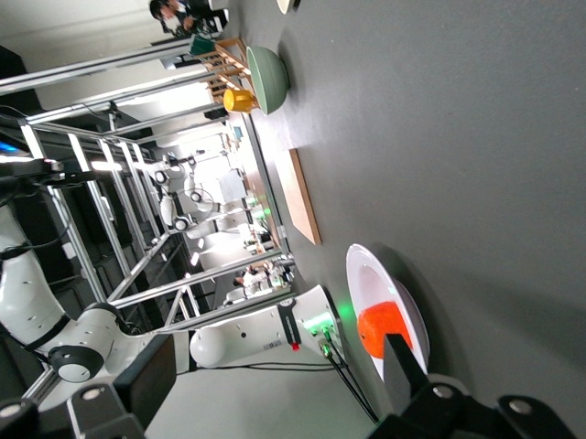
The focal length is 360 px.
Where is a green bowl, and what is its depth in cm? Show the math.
Pixel: (267, 68)
Endpoints: (263, 46), (276, 109)
Span in the image = sqrt((276 - 263)**2 + (109 - 46)**2) = 64 px
Actual span ~ 11.7 cm
Distance from the camera = focal length * actual span / span in the image = 360 * 11.7 / 64 = 65.8 cm
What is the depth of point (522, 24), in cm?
17.0
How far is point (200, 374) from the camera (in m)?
1.097
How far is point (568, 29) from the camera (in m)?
0.150
